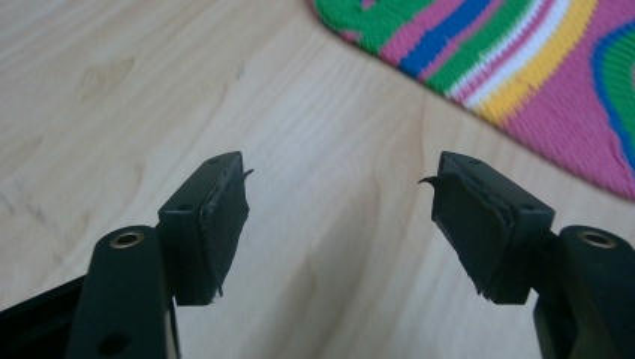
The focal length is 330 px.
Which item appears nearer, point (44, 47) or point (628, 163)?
point (628, 163)

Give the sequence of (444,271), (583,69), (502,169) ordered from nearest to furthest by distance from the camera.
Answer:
1. (444,271)
2. (502,169)
3. (583,69)

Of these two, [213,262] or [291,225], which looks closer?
[213,262]

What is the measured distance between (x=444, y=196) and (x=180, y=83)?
0.16 m

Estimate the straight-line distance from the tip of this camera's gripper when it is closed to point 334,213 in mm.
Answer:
41

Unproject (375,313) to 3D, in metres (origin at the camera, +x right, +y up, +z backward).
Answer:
(0.024, -0.055, -0.133)

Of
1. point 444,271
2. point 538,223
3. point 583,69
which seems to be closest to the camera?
point 538,223

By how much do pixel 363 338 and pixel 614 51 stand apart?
0.22 metres

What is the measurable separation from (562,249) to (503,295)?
0.059 ft

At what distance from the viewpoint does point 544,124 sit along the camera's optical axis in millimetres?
167

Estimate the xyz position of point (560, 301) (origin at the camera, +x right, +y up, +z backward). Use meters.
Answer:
(0.049, -0.025, -0.065)

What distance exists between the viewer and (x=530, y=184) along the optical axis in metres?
0.16

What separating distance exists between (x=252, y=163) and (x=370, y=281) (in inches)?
3.14

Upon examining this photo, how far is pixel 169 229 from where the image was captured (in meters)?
0.07

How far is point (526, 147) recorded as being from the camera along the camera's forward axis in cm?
16.5

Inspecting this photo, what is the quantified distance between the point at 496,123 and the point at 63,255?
219 millimetres

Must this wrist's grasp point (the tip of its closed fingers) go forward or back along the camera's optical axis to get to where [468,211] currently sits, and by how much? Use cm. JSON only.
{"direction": "back", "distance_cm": 2.5}

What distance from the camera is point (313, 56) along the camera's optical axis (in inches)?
7.71

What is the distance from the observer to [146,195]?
157mm

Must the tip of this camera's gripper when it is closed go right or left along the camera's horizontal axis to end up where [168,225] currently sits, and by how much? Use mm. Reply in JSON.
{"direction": "left", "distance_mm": 44}

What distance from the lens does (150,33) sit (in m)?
0.21

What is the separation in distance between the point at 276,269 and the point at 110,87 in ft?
0.48

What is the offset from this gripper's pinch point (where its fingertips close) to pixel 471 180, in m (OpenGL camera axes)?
(0.031, 0.006, 0.025)

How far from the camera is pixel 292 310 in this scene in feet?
0.44

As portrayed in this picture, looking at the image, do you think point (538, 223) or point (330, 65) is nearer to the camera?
point (538, 223)

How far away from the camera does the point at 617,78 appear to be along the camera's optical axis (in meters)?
0.18

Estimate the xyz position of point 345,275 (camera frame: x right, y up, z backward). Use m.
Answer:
(0.013, -0.042, -0.139)
